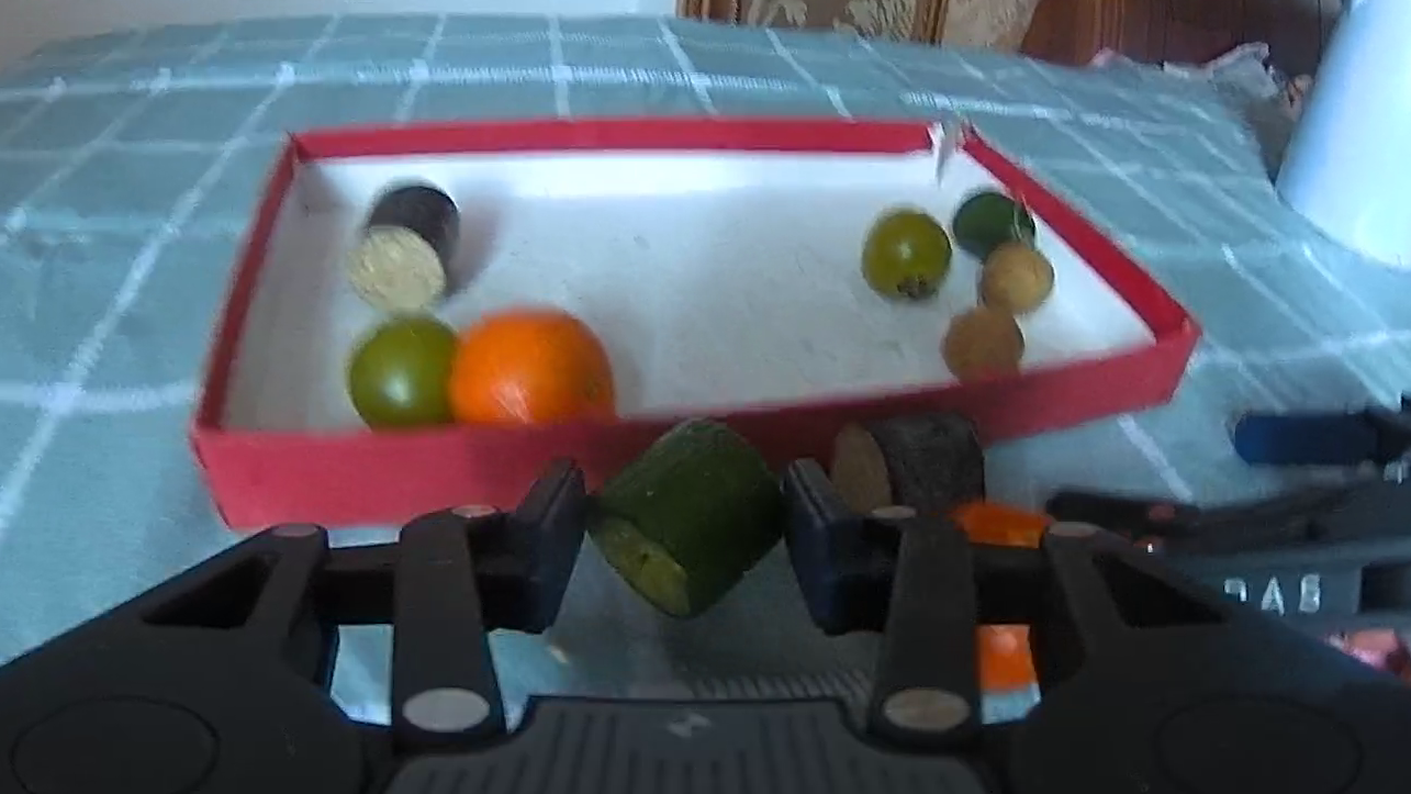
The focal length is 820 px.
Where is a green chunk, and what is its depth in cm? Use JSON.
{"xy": [691, 527], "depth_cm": 13.3}
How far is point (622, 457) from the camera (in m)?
0.188
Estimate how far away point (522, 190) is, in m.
0.343
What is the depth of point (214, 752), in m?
0.048
